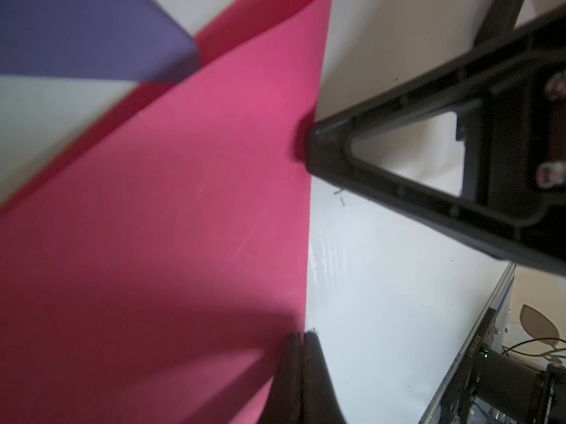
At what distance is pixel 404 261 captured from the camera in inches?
5.82

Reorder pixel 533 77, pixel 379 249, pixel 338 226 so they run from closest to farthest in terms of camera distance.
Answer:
1. pixel 533 77
2. pixel 338 226
3. pixel 379 249

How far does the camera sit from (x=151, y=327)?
6.7cm

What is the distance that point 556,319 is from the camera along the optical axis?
0.452 meters

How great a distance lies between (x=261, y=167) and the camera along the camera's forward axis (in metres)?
0.074

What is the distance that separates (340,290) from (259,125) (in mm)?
80

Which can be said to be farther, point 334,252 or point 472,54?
point 334,252

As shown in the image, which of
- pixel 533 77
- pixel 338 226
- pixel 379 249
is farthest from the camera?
pixel 379 249

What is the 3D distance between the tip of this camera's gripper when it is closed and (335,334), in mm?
28

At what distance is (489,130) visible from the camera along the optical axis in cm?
7.4

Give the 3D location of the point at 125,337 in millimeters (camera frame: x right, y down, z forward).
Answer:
(-40, 30, 64)

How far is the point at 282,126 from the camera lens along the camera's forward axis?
75 mm

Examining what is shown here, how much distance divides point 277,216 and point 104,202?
46 mm

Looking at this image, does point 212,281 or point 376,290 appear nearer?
point 212,281

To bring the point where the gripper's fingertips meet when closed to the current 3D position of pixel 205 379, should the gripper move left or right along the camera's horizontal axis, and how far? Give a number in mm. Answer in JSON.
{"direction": "left", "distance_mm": 33}

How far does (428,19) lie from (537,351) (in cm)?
73.9

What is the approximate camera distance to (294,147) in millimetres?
80

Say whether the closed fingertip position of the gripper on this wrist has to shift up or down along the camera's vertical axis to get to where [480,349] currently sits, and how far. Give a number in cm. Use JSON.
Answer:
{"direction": "down", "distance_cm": 12.7}

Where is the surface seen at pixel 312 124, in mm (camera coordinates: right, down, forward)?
(10, -28, 81)

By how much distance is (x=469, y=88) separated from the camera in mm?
67

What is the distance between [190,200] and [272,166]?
0.027 meters

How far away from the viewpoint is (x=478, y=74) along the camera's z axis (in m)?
0.064

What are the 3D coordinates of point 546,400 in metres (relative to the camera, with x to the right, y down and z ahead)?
(0.305, 0.204, 0.249)

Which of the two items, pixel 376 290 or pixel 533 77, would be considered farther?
pixel 376 290

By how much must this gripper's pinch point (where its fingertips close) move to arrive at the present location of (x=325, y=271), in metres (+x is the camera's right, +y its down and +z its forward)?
(0.011, -0.025, 0.008)

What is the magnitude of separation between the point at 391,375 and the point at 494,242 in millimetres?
145
